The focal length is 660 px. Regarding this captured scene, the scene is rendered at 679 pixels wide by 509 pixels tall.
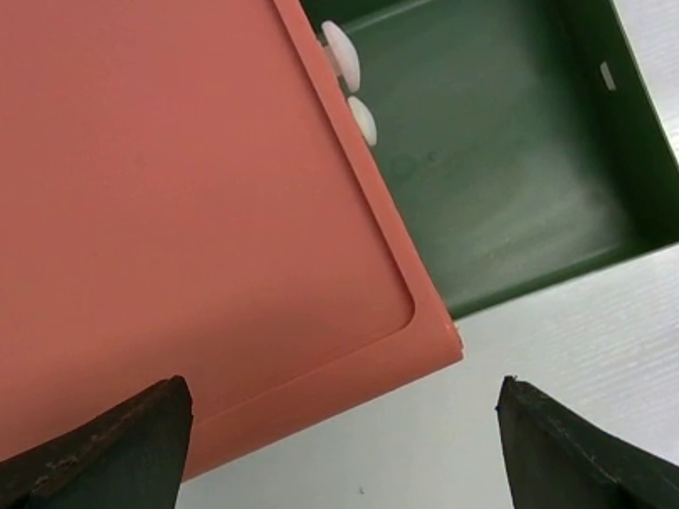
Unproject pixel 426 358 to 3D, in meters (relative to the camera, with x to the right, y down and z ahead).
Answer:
(0.022, 0.026, 0.163)

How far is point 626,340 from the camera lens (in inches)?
14.27

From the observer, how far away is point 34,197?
18.1cm

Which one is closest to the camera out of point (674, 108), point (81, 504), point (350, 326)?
point (81, 504)

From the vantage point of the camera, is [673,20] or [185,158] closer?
[185,158]

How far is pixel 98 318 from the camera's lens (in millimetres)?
177

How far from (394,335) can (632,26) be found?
298 mm

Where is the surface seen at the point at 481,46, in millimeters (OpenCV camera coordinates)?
(81, -118, 383)

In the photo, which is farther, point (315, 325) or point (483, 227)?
point (483, 227)

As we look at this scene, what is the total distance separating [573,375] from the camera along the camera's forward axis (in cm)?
36.5

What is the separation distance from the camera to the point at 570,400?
364mm

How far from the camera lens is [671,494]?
7.7 cm

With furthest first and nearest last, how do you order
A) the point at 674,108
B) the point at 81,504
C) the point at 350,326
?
the point at 674,108 → the point at 350,326 → the point at 81,504

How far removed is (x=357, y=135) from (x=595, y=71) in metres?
0.238

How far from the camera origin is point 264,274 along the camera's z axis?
6.77 inches

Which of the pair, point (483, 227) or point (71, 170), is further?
point (483, 227)

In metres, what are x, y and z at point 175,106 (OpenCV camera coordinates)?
(-0.043, -0.038, 0.178)

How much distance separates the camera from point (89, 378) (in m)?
0.176

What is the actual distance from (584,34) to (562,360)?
0.178m

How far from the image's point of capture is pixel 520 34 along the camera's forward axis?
0.381 meters

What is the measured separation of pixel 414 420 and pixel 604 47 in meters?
0.224

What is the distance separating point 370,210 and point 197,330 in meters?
0.055

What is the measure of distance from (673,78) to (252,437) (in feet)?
1.067
